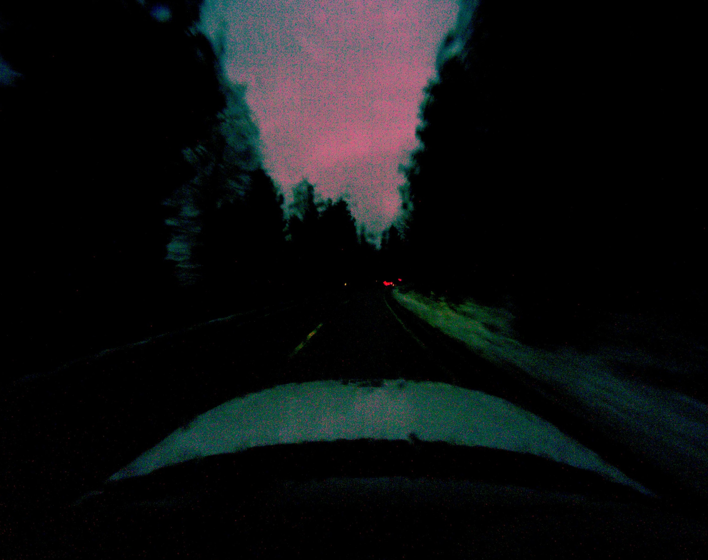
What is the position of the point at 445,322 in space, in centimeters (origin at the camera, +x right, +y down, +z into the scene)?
(308, 155, 948)

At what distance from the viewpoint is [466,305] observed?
1164 cm

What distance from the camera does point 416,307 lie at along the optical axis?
560 inches

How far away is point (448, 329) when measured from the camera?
24.9ft

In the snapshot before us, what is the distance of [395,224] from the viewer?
3775 centimetres

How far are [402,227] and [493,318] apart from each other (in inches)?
1200

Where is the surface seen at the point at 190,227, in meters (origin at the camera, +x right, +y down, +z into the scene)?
(-10.12, -3.01, 15.94)

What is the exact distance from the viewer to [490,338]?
6658 mm

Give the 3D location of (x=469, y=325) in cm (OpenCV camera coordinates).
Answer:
(367, 155, 877)

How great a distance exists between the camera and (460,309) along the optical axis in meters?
11.5

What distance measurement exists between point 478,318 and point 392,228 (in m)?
30.4

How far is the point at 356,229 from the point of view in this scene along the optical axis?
3087 inches

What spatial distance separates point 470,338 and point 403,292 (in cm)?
2134

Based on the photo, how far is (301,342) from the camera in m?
6.45

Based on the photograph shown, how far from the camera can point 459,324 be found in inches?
347
